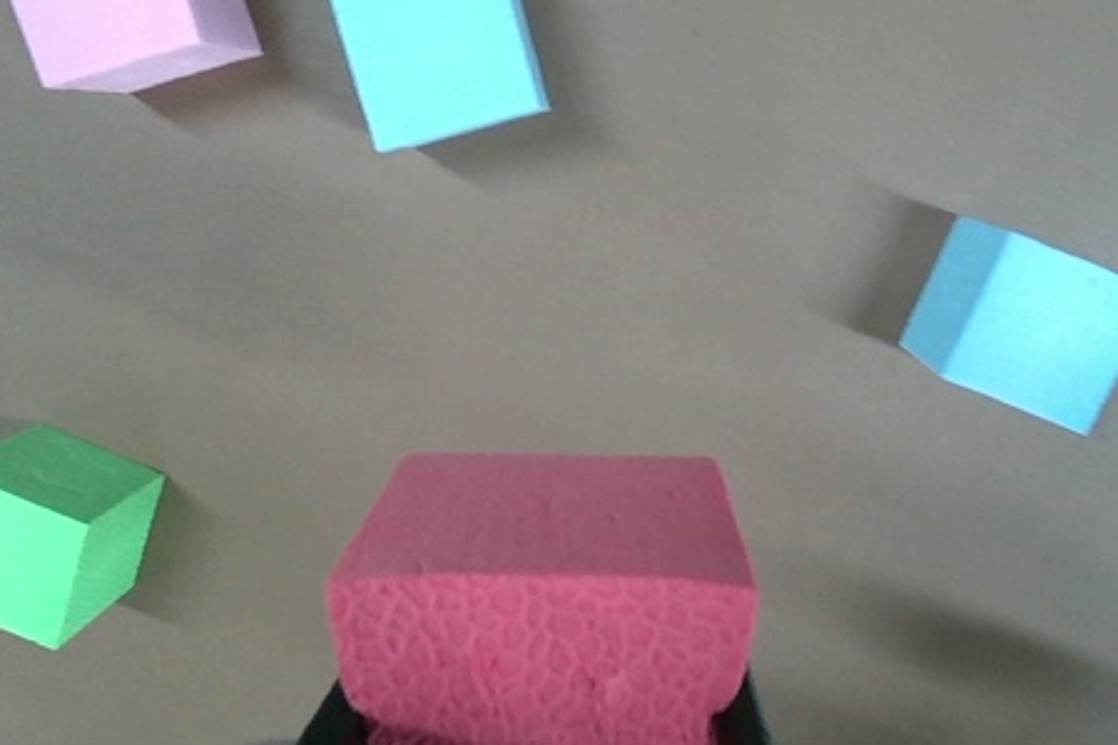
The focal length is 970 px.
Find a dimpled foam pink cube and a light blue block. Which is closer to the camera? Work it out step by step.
Dimpled foam pink cube: pixel (541, 616), depth ≈ 12.9 cm
Light blue block: pixel (432, 21), depth ≈ 33.0 cm
Depths: 12.9 < 33.0
Closer: dimpled foam pink cube
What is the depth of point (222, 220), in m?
0.408
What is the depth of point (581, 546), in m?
0.136
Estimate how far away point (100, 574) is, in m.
0.406
